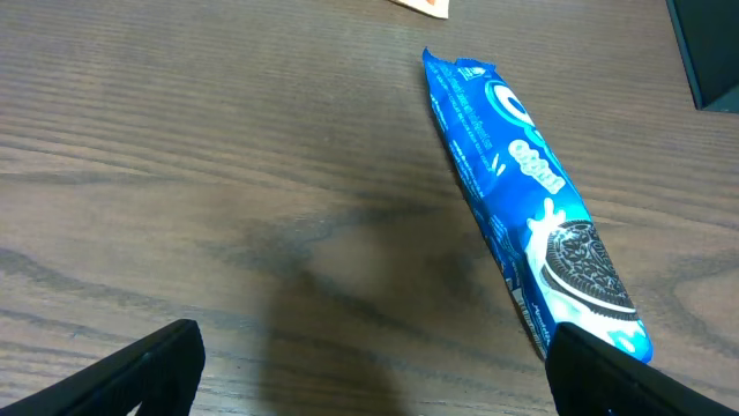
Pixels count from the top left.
### Robot, how far forward along the approach axis is the blue Oreo pack from your fingertips?
7.7 cm.

### How far should you strafe to line up with the blue Oreo pack?
Right 7.3 cm.

